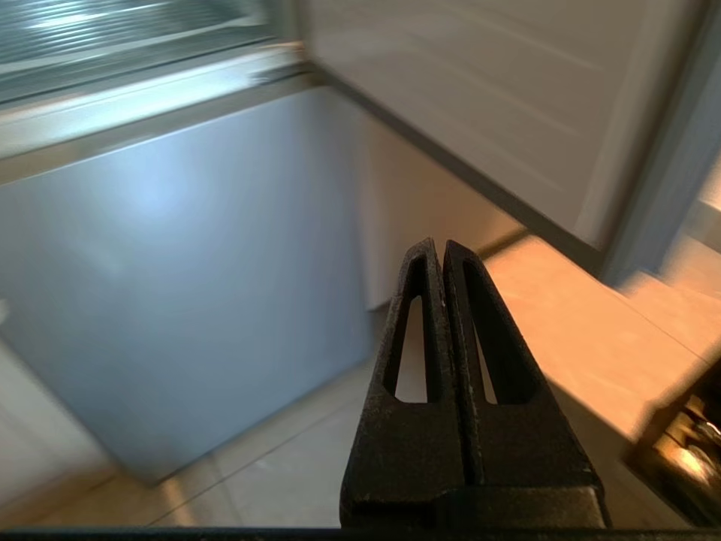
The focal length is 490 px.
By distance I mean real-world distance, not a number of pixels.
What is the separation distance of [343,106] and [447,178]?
44.0cm

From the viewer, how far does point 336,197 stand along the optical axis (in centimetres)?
91.5

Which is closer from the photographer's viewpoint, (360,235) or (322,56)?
(322,56)

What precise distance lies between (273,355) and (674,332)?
1.101 m

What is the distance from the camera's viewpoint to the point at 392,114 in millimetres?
614

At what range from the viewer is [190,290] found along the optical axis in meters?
0.853

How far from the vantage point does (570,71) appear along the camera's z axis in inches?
14.17

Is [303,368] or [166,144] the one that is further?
[303,368]

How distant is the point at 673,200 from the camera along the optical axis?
0.355 m

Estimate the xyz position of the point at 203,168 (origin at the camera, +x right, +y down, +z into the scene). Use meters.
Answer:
(-0.231, -0.150, 0.738)

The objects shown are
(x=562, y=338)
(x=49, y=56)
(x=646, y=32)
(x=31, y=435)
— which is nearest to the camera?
(x=646, y=32)

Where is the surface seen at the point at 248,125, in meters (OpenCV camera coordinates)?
(-0.165, -0.215, 0.736)

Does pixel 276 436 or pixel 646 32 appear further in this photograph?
pixel 276 436

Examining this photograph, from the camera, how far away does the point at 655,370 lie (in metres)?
1.221

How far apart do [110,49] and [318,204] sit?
0.384m

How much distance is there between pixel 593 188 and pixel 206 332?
74.5cm

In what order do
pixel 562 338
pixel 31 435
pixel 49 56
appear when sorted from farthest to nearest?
pixel 562 338 > pixel 31 435 > pixel 49 56

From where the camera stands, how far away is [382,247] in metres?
1.191

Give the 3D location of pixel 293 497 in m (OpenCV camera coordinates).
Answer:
(-0.149, 0.508, 1.095)

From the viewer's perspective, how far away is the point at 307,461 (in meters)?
1.149

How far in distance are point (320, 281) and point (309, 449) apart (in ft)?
1.415

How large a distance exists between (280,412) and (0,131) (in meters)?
0.846

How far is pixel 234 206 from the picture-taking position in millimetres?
803
